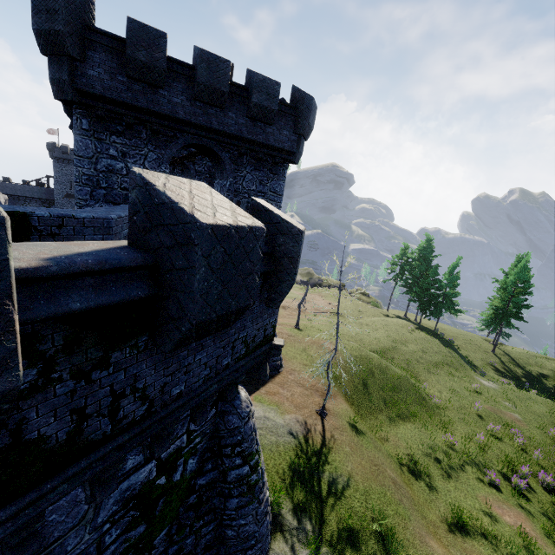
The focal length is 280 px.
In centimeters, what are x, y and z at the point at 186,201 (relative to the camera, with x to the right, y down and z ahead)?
(-114, -96, 350)

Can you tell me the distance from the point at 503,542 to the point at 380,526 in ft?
17.8

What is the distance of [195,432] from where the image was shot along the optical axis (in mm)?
6246

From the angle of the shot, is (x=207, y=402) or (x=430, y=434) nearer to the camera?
(x=207, y=402)

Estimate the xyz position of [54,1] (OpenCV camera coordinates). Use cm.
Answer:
(-727, -900, 904)

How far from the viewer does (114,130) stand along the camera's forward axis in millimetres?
11406

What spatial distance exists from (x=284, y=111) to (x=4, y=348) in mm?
15179

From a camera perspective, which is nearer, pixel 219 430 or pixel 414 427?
pixel 219 430

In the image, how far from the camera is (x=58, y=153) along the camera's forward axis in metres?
63.5

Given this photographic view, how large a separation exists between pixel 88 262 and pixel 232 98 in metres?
12.7

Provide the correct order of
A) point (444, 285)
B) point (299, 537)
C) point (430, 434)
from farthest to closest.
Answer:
point (444, 285) > point (430, 434) > point (299, 537)

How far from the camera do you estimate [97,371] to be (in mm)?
3299

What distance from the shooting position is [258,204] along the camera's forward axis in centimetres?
594

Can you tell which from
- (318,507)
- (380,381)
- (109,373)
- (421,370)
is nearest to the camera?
(109,373)

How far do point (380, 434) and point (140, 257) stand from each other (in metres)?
17.3

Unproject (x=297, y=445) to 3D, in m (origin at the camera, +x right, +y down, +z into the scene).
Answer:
(0.84, 7.26, 12.00)

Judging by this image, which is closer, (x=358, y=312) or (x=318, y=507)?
(x=318, y=507)

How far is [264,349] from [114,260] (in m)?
4.49

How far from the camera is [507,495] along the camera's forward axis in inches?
523

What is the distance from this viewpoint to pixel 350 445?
42.5ft

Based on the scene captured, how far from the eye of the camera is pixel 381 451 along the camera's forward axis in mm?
13562

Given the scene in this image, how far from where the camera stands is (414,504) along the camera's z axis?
38.0 feet

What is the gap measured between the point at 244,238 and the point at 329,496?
11.1m
